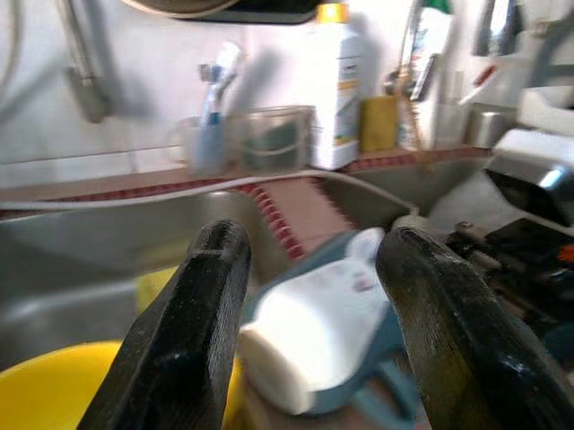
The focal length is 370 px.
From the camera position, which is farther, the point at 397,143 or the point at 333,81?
the point at 397,143

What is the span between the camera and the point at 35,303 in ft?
1.629

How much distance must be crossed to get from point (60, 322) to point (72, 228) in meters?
0.134

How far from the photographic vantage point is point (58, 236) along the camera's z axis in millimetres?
487

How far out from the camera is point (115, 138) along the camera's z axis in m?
0.538

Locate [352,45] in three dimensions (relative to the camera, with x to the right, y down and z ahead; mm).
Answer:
(88, -234, 498)

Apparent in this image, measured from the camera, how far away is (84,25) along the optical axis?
464 millimetres

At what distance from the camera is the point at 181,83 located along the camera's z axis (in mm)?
533

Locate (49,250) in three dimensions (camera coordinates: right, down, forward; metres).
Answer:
(-0.329, 0.051, 0.491)

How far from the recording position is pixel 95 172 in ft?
1.797

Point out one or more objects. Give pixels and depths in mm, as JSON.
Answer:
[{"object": "holder", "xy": [313, 322], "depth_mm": 189}]

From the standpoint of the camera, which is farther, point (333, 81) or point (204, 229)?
point (333, 81)

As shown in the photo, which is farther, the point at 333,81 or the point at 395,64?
the point at 395,64

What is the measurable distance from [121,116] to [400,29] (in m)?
0.466

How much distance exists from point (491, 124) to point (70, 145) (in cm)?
69.7

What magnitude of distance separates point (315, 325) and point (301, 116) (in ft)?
1.239

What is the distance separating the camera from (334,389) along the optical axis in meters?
0.180

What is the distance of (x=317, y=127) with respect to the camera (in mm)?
542
